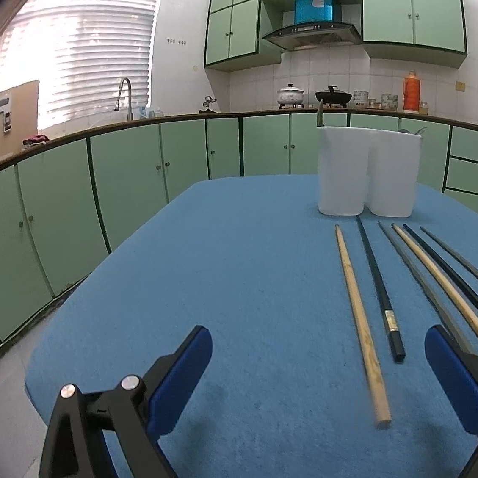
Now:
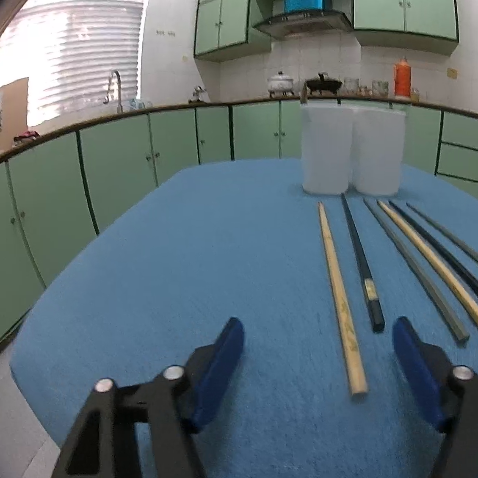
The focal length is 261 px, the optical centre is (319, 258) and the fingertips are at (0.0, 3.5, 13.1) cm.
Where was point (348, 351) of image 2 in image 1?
[373, 383]
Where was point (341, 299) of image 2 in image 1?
[364, 331]
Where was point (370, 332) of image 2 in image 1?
[392, 363]
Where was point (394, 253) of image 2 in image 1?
[411, 281]
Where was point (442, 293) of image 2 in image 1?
[457, 322]
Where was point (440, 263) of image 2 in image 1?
[455, 291]
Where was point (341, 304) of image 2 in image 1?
[364, 335]
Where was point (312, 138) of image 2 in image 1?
[330, 160]
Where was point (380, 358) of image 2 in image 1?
[402, 388]
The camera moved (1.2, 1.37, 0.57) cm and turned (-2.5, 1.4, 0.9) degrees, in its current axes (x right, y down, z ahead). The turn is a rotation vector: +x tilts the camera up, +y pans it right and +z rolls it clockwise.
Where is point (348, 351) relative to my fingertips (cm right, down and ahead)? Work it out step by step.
Same point in image 1: (373, 383)
Lens distortion: too large to triangulate
Depth by eye ≈ 12.2 cm
Right of the camera ≈ 1.4 cm
Down from the camera ≈ 4.6 cm
Offset = (right, down, depth) − fingertips = (1.4, 4.6, 12.2) − (0.0, 3.5, 13.1) = (1.4, 1.1, -0.9) cm
Between the fingers? yes
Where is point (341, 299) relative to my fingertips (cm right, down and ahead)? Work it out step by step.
Same point in image 1: (364, 331)
Lens distortion: too large to triangulate
Depth by eye ≈ 15.5 cm
Right of the camera = (x − centre x) × depth / focal length = (341 − 319) × 15.5 / 261 = 1.3 cm
Down from the camera = (y − centre y) × depth / focal length = (299 − 258) × 15.5 / 261 = 2.4 cm
Offset = (right, down, depth) − fingertips = (1.3, 2.4, 15.5) − (0.0, 3.5, 13.1) = (1.3, -1.1, 2.4) cm
Between the fingers? no
